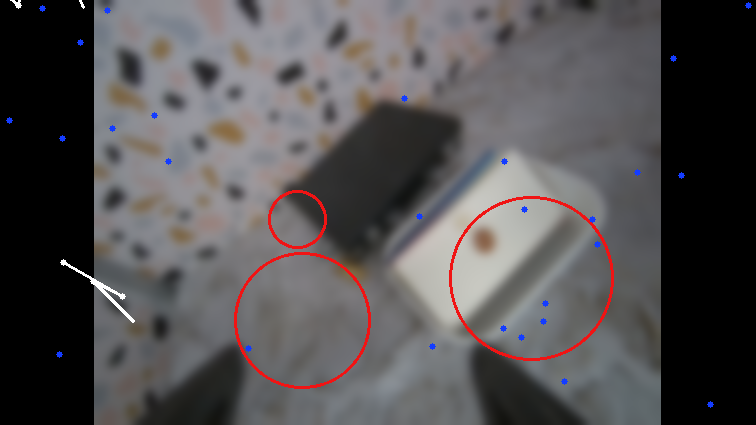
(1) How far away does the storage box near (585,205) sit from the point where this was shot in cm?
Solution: ~29.9 centimetres
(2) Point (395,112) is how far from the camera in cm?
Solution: ~48.8 centimetres
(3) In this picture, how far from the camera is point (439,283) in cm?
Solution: ~29.7 centimetres
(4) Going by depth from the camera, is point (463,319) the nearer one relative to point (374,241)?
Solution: yes
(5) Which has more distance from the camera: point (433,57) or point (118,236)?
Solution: point (433,57)
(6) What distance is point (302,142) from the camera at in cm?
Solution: ~51.8 centimetres
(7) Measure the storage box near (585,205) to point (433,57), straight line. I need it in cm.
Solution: ~44.6 centimetres
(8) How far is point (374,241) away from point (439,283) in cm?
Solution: ~12.5 centimetres
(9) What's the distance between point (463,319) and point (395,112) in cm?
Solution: ~37.0 centimetres
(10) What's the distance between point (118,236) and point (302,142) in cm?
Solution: ~39.7 centimetres
